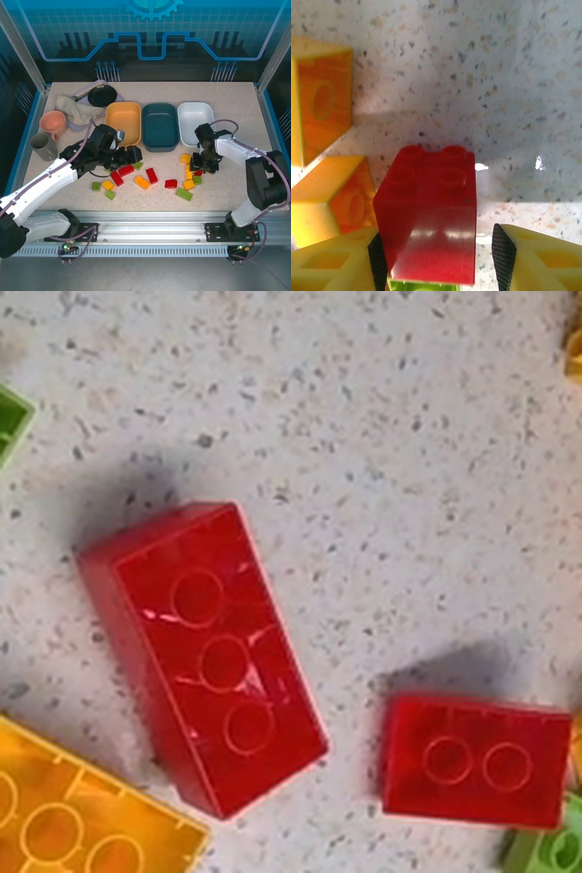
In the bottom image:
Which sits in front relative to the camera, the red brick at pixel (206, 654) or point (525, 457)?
The red brick at pixel (206, 654) is closest.
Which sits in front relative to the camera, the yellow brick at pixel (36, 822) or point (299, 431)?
The yellow brick at pixel (36, 822) is closest.
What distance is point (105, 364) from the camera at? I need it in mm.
The camera is 255 millimeters from point (105, 364).
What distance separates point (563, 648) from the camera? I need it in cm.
Looks like 33.7 centimeters.
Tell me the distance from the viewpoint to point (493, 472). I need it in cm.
Estimated at 31.6 centimeters.
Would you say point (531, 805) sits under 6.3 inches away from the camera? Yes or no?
no
